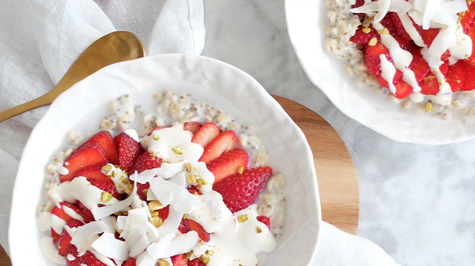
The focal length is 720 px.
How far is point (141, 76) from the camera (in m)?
0.456
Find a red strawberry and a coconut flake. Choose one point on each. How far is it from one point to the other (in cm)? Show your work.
Red strawberry: at (243, 187), depth ≈ 44.5 cm
Coconut flake: at (172, 245), depth ≈ 42.7 cm
Offset in the image plane ≈ 5.3 cm
Depth offset = 44.5 − 42.7 = 1.8 cm
Straight-line distance = √(offset in the image plane² + depth offset²) = √(5.3² + 1.8²) = 5.6 cm
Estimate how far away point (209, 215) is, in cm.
43.4
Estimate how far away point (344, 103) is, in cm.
50.0
